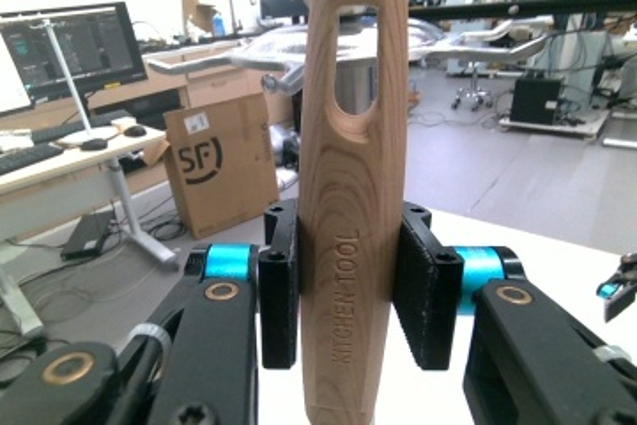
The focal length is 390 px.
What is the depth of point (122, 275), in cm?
178.9
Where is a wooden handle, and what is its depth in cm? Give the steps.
Pixel: (351, 172)
Endpoints: (299, 209), (400, 214)
Apparent size = √((400 - 299)² + (214 - 209)²) = 101 px
True size ≈ 2.4 cm
Distance from the camera = focal length · true size / apparent size = 390 · 2.4 / 101 = 9.3 cm
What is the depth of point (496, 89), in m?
4.110
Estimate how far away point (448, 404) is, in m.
0.428
